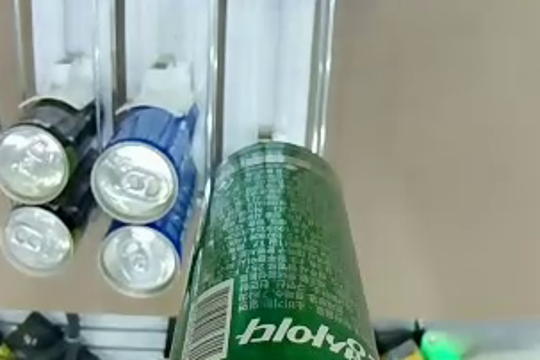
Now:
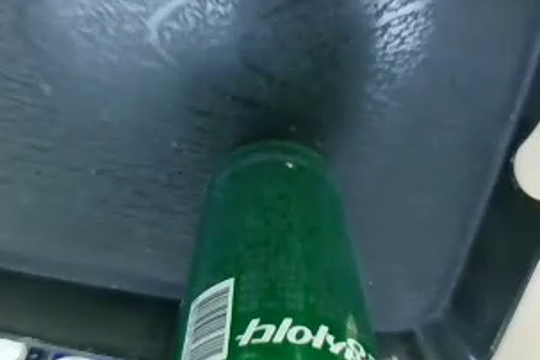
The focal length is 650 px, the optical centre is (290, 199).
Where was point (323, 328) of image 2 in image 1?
on the gripper
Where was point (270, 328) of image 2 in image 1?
moved
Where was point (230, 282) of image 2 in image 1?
on the gripper
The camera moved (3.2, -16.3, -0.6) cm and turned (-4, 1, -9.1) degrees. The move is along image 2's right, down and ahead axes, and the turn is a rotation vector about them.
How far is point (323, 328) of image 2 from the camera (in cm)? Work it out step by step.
Match in image 1: it moves with the camera, so can't triangulate
Estimated depth ≈ 13.1 cm
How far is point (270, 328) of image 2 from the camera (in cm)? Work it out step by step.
Match in image 1: it moved, so can't triangulate
Estimated depth ≈ 12.9 cm
